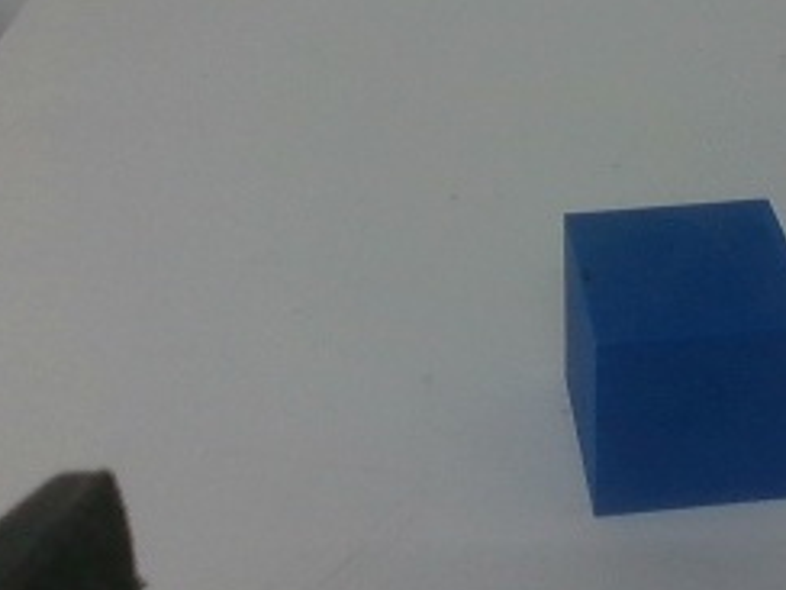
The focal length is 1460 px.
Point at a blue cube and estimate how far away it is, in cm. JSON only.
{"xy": [690, 304], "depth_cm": 31.6}
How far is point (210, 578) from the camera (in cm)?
32.4
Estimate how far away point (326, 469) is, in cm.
35.4
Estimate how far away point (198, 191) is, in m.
0.465
